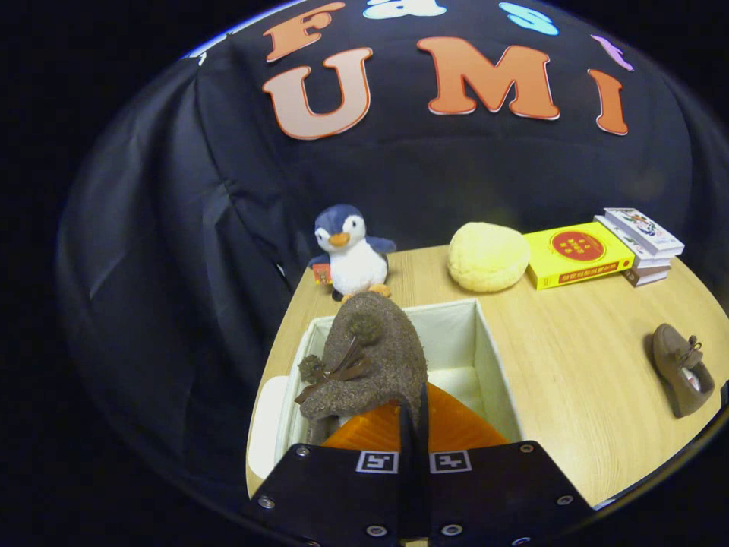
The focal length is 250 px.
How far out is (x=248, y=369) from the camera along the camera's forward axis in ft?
2.514

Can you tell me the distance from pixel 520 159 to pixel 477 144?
0.433ft

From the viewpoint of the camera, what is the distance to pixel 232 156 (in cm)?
65.3

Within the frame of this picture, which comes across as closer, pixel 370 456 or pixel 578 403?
pixel 370 456

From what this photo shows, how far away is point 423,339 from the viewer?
0.282m

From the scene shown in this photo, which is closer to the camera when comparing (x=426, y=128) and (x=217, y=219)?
(x=426, y=128)

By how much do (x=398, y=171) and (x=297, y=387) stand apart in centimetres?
62.0

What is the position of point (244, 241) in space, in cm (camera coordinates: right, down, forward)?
(-41.2, -12.3, 77.7)

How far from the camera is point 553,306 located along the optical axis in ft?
1.233

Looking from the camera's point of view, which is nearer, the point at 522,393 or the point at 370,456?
the point at 370,456

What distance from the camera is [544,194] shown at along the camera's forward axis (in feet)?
1.825

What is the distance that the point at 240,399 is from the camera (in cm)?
70.8

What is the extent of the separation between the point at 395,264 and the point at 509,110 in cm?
57.7

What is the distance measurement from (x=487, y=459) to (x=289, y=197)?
834 mm

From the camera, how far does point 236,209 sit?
2.412 feet

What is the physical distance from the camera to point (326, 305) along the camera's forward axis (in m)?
0.560

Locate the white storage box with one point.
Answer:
(488, 357)

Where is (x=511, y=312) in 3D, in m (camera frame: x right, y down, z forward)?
(0.271, 0.084, 0.402)
